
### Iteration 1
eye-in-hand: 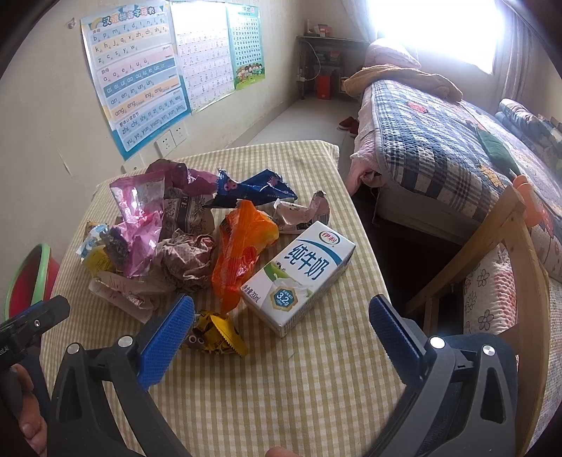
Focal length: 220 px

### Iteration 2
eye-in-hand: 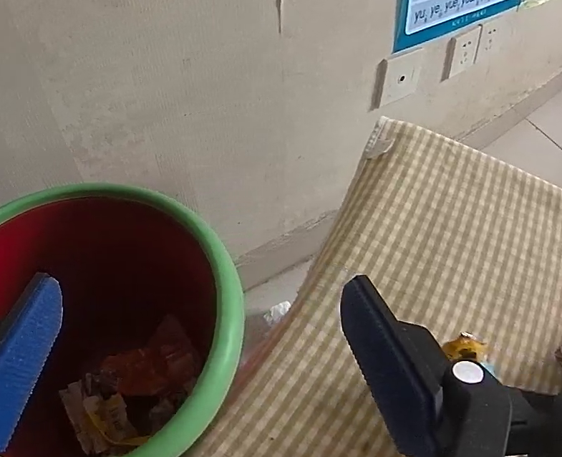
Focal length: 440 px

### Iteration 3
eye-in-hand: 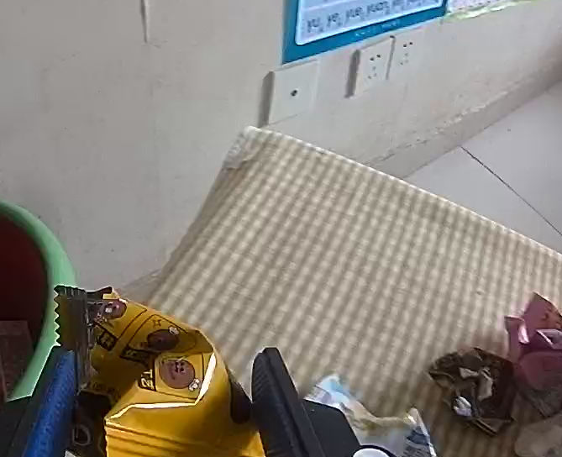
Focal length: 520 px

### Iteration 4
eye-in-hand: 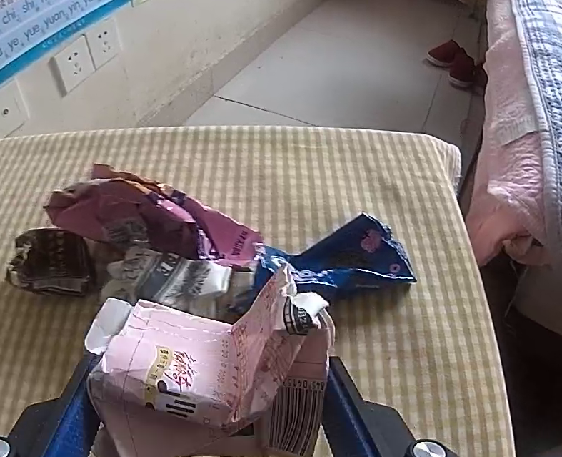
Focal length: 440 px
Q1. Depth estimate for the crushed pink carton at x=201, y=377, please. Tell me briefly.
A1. It's 9.9 cm away.

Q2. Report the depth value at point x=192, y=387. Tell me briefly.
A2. 9.6 cm from the camera.

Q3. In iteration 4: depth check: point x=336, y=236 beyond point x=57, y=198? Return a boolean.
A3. true

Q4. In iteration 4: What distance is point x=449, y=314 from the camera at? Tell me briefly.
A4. Roughly 28.6 cm from the viewpoint.

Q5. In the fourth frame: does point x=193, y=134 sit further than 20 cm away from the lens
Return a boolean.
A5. true

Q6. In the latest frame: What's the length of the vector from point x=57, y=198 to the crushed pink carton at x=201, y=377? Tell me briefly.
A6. Straight line: 21.1 cm.

